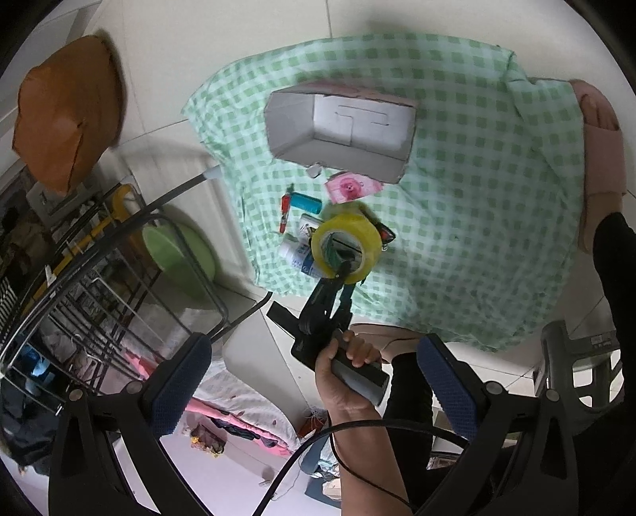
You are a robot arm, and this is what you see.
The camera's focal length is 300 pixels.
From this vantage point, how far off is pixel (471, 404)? Around 6.3 centimetres
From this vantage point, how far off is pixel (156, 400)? Around 5.8 centimetres
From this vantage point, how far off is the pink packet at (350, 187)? Around 42.5 centimetres
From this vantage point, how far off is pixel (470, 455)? Around 4.7 centimetres
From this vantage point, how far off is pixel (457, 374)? Around 7.4 centimetres
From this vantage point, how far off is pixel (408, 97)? Around 32.2 centimetres
